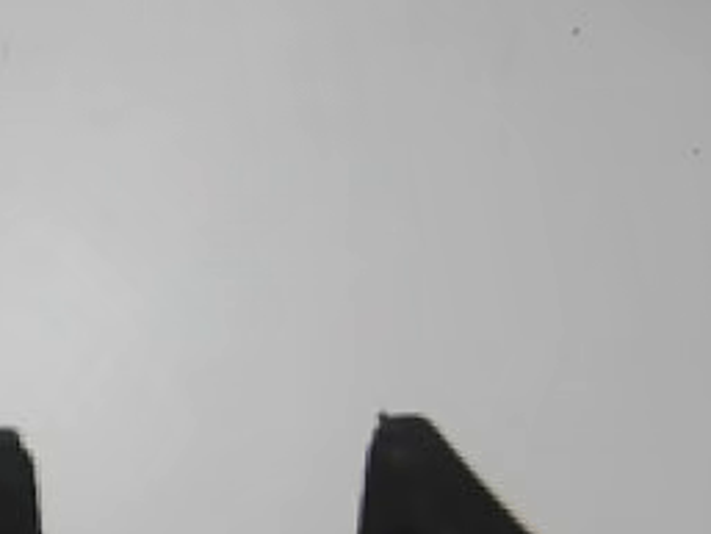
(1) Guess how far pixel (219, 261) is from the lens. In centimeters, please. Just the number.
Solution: 36.0
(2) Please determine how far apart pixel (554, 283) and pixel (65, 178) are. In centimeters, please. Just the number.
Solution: 13.6
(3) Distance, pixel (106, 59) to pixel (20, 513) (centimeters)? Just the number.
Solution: 29.7
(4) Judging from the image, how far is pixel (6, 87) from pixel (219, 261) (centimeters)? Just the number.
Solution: 8.0
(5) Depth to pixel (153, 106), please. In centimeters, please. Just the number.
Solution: 38.0
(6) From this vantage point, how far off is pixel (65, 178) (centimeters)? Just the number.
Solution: 36.3
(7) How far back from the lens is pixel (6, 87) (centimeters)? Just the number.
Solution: 37.3
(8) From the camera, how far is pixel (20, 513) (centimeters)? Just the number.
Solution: 10.1
